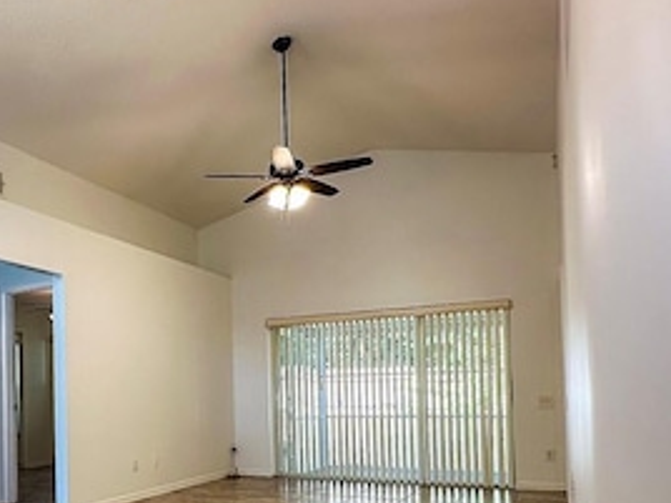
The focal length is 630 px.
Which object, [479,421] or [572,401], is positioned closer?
[572,401]

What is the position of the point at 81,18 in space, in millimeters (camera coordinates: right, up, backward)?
(-1687, 1516, -4208)

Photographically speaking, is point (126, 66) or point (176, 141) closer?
point (126, 66)

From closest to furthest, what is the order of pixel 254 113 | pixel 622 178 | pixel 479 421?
pixel 622 178, pixel 254 113, pixel 479 421

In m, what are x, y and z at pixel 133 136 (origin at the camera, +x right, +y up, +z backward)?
(-1.93, 1.09, -6.01)

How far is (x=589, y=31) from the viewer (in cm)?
303

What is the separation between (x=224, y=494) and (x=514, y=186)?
4.61 m

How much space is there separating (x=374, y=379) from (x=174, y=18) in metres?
4.97

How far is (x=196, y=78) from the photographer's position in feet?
17.7

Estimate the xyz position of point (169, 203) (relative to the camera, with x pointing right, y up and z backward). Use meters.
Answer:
(-2.08, 0.59, -7.81)

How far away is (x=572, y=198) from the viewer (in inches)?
160

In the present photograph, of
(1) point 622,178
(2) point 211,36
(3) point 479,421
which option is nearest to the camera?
(1) point 622,178

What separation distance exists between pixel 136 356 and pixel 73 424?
1.22 m

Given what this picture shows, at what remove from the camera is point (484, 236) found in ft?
26.2

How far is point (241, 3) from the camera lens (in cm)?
452

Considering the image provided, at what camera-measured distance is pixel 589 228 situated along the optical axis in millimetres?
2969

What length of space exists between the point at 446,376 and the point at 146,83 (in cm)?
475

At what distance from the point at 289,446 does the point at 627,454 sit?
6.07 meters

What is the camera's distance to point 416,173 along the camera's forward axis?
27.1 feet

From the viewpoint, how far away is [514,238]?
7879 mm

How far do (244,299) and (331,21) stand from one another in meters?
4.34

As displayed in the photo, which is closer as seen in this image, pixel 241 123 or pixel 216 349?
pixel 241 123

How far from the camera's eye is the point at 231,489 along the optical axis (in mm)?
6842
